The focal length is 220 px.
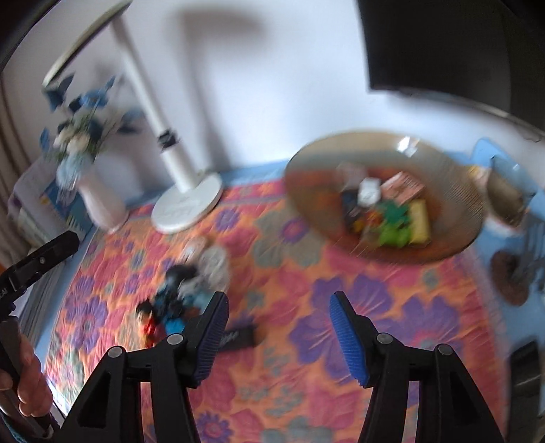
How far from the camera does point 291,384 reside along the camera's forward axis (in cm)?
15.8

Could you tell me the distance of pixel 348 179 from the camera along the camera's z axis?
0.322 metres

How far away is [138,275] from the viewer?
304 millimetres

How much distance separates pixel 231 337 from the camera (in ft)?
0.639

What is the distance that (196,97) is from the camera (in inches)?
14.51

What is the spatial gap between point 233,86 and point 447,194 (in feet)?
1.351

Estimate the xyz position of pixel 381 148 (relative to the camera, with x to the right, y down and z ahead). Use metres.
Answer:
(0.186, -0.130, 0.325)

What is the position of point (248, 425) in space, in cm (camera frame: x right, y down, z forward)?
(-2.4, 18.6, 13.2)

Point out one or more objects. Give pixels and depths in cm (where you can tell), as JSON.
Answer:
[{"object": "brown ribbed glass dish", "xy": [447, 174]}, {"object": "dark lighter", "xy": [352, 207], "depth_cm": 28.9}, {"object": "white cube", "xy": [369, 190], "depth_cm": 28.6}, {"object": "reddish box", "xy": [403, 185], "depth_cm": 28.3}, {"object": "yellow bar", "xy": [420, 219], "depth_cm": 24.0}]

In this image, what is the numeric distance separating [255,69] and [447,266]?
43.5 cm

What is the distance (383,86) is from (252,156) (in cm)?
30.5

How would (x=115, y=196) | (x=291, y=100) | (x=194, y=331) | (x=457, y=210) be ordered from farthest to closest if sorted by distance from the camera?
1. (x=115, y=196)
2. (x=291, y=100)
3. (x=457, y=210)
4. (x=194, y=331)

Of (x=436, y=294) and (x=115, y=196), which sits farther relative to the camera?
(x=115, y=196)

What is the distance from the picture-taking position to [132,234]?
1.277ft

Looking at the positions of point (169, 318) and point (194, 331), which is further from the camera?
point (169, 318)

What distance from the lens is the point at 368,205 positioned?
28.5 cm

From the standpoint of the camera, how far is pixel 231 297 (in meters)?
0.243

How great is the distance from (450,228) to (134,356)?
33.2 centimetres
